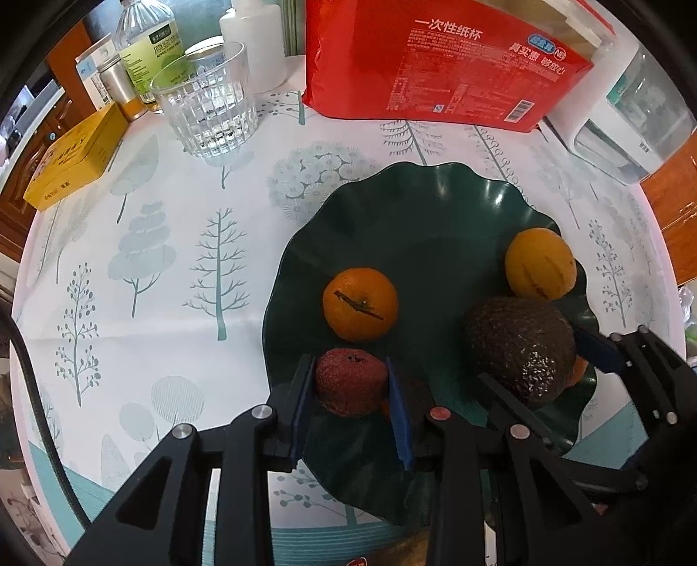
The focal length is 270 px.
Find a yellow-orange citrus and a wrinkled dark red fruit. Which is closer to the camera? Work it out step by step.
Yellow-orange citrus: at (540, 263), depth ≈ 13.0 cm
Wrinkled dark red fruit: at (350, 382), depth ≈ 10.1 cm
Comparison: 10.1 < 13.0
Answer: wrinkled dark red fruit
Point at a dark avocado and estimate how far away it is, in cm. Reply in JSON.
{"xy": [520, 348], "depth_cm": 10.5}
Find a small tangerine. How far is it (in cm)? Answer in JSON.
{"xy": [361, 303], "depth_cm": 12.6}
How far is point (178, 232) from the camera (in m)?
0.17
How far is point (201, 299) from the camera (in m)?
0.16
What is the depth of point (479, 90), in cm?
16.9
